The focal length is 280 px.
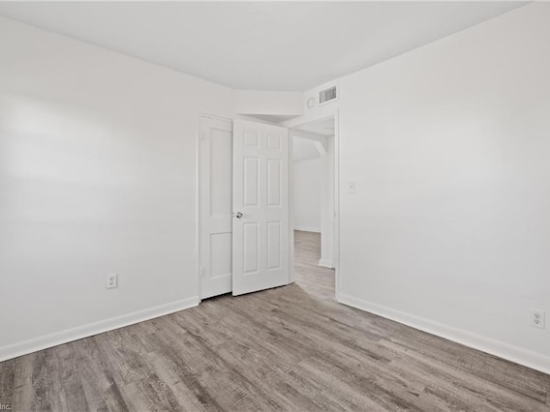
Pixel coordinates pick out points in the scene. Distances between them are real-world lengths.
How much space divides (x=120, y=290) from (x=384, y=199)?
265cm

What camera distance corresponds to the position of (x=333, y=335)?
91.4 inches

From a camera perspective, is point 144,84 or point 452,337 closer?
point 452,337

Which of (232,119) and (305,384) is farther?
(232,119)

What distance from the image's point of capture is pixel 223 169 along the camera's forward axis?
3.37 m

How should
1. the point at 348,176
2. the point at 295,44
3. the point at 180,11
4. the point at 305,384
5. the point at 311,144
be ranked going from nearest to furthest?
the point at 305,384
the point at 180,11
the point at 295,44
the point at 348,176
the point at 311,144

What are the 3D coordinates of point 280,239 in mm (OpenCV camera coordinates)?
(76, 442, 3668)

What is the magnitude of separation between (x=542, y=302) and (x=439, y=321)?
0.73m

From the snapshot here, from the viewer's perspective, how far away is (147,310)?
109 inches

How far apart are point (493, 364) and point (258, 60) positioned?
10.4ft

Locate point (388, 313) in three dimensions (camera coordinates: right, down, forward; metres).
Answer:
(1.11, 1.05, 2.66)

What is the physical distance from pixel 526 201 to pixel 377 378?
1.58 metres

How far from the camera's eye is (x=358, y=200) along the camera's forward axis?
294 centimetres

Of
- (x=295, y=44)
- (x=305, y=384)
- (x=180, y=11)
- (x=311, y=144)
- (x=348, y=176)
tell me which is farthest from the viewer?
(x=311, y=144)

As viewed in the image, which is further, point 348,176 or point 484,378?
point 348,176

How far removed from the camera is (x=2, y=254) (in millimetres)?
2101

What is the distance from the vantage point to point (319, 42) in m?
2.38

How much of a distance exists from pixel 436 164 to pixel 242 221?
7.02 ft

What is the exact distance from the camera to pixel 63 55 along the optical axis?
7.67ft

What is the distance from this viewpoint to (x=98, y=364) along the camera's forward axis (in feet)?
6.53

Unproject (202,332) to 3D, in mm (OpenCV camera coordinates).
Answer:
(-620, 1093, 2429)

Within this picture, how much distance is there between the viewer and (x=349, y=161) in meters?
3.03

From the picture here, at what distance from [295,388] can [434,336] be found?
136 cm
